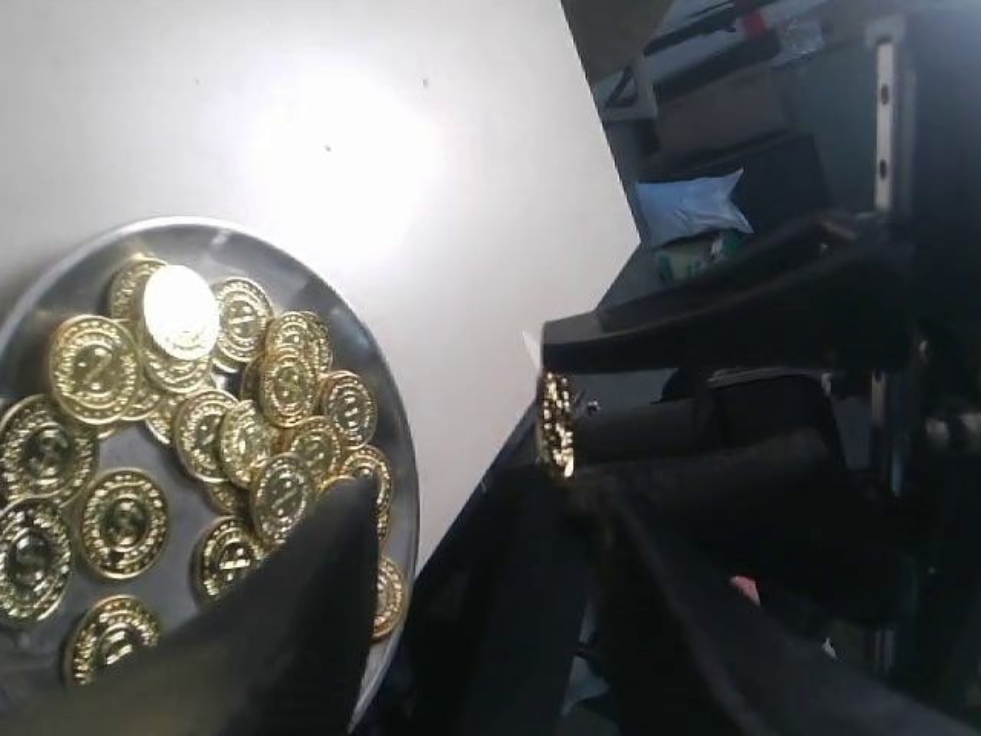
<question>What width must the gripper clear to close on the gold coin at pixel (124, 506)?</question>
<answer>2.9 cm</answer>
<question>Where along the depth axis is the gold coin at pixel (124, 506), counting from the camera?</question>
<answer>24.5 cm</answer>
